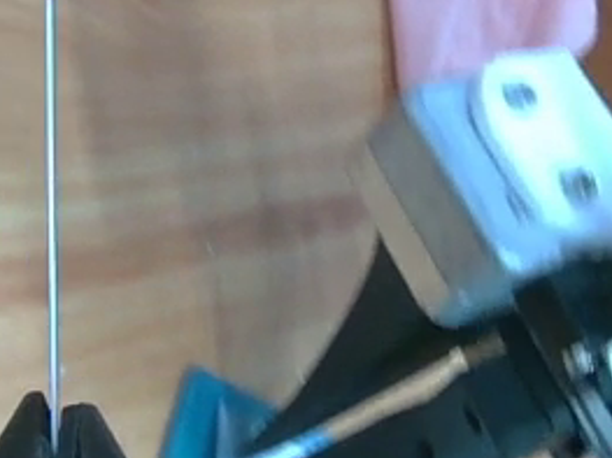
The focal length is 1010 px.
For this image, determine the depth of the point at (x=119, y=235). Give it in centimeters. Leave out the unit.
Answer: 31.0
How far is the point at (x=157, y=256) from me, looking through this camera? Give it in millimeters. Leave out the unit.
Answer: 321
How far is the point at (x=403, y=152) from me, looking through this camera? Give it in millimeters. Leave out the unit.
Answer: 198
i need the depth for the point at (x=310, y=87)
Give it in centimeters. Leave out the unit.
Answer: 38.5
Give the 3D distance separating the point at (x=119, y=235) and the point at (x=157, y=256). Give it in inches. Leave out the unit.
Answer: 0.6
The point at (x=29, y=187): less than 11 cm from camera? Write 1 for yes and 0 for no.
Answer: 0
